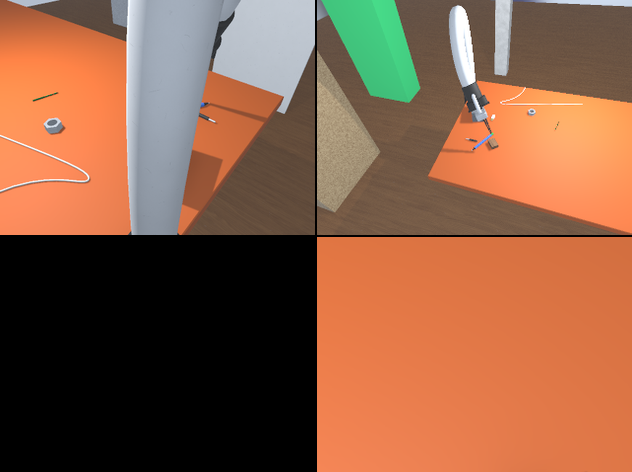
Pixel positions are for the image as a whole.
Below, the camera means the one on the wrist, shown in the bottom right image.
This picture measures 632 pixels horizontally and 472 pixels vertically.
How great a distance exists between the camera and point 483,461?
20.1 cm

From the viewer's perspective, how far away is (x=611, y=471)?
0.585ft

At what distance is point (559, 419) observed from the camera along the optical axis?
7.70 inches

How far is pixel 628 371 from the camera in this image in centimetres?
19.3

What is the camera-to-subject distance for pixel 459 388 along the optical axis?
0.221 m

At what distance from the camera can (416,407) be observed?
226 millimetres

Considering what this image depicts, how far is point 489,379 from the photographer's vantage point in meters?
0.217

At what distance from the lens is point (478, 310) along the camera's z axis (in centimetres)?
23.5
